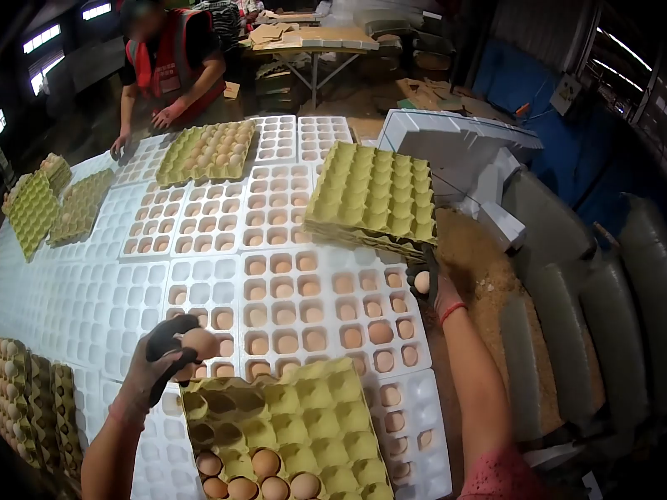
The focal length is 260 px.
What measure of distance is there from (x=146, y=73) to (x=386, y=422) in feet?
4.53

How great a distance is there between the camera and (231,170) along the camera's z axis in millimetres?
656

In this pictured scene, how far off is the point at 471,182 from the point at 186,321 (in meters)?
1.81

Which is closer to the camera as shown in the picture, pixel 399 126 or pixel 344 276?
pixel 344 276

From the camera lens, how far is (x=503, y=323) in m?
1.12

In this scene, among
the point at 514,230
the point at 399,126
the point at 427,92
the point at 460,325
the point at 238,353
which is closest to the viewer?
the point at 460,325

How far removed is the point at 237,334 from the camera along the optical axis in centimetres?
44.6

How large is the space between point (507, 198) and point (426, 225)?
4.264 ft

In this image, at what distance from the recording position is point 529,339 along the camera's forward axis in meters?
0.88

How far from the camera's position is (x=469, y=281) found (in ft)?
4.11

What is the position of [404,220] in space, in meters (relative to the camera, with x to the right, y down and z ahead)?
(0.146, -0.060, 0.511)

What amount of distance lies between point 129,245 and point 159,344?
471 millimetres

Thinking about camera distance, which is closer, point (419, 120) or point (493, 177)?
point (419, 120)

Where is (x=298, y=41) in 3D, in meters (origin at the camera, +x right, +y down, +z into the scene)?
(-0.352, -1.995, 1.832)

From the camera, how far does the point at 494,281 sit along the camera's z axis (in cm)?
125.6

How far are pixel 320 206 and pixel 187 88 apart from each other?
0.81 m

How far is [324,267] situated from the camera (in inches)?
21.22

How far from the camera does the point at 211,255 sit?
0.54 metres

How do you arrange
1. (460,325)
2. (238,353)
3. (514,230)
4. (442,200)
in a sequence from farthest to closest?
1. (442,200)
2. (514,230)
3. (238,353)
4. (460,325)

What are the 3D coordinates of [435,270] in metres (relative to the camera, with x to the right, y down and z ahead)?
(0.188, 0.039, 0.447)

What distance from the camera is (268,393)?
334 millimetres

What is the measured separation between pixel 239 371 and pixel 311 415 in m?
0.16
